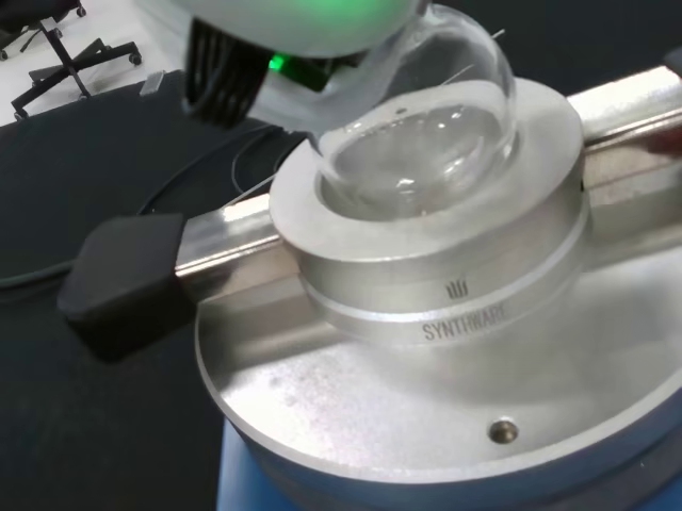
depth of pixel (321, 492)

~0.143 m

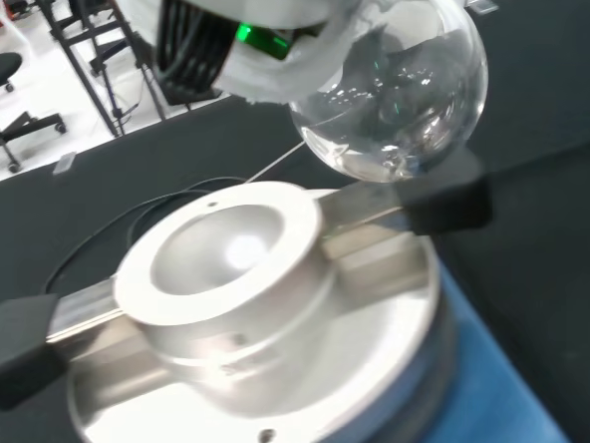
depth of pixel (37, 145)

~3.552 m

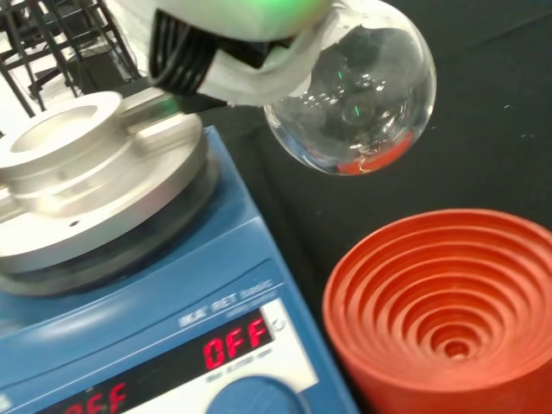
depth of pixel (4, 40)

~3.772 m

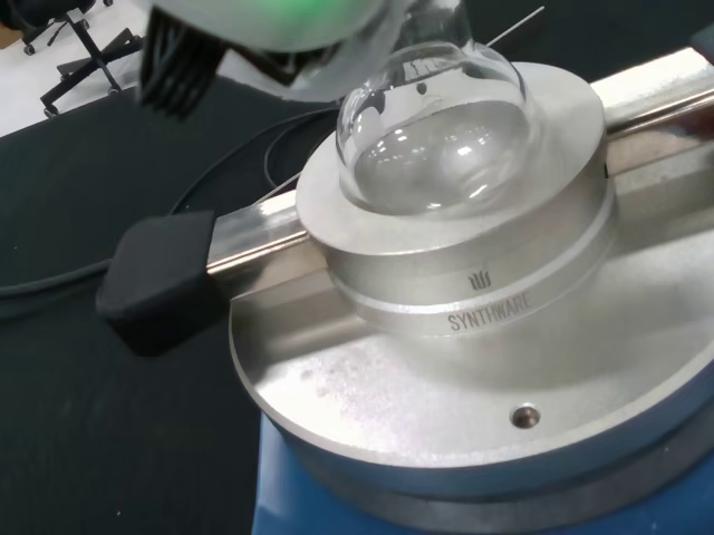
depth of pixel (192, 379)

~0.349 m

